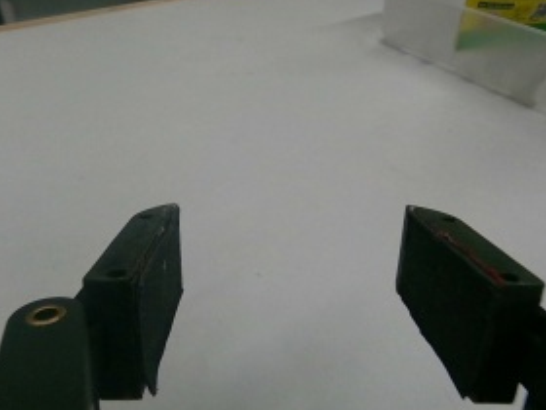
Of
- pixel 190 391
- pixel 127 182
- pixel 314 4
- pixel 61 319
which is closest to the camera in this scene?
pixel 61 319

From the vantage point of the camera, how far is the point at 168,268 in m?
0.091

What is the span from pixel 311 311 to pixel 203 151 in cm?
12.3

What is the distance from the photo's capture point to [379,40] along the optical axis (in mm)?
411

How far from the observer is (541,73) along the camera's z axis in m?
0.311

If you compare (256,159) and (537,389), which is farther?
(256,159)

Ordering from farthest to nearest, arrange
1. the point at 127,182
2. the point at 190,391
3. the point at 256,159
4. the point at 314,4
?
1. the point at 314,4
2. the point at 256,159
3. the point at 127,182
4. the point at 190,391

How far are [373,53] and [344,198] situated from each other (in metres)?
0.205

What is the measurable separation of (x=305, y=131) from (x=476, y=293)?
214mm

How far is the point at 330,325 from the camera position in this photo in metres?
0.173

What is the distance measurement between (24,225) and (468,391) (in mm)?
198

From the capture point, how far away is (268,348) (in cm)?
16.3

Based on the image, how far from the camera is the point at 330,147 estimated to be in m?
0.269

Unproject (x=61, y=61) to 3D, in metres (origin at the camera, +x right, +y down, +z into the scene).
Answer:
(-0.168, -0.114, 0.327)

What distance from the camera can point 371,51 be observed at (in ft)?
1.274

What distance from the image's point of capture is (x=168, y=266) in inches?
3.60

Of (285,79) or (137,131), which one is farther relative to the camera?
(285,79)

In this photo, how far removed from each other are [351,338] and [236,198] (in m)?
0.095

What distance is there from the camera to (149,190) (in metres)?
0.224

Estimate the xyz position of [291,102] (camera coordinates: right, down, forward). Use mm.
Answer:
(13, -73, 307)

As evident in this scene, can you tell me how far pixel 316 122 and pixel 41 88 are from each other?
19.6 cm

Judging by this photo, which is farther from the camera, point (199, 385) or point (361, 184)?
point (361, 184)

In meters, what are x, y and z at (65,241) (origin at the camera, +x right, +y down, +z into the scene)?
(-0.098, 0.017, 0.193)
